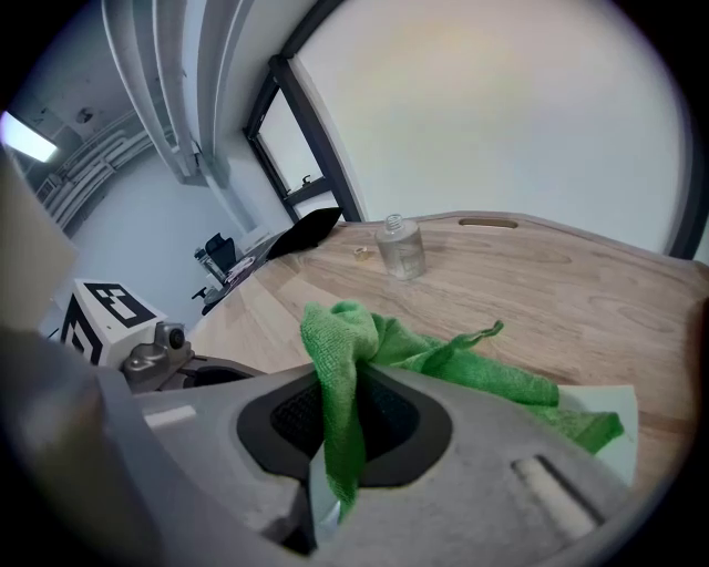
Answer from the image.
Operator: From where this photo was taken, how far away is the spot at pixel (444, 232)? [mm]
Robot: 310 millimetres
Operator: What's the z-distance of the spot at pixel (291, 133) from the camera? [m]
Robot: 0.941 metres
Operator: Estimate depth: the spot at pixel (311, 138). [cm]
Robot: 79.5 centimetres
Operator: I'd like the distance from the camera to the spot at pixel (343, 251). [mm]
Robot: 424 millimetres
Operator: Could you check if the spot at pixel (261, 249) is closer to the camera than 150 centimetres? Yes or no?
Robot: Yes
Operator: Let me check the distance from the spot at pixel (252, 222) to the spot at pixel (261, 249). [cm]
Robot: 124.6 centimetres
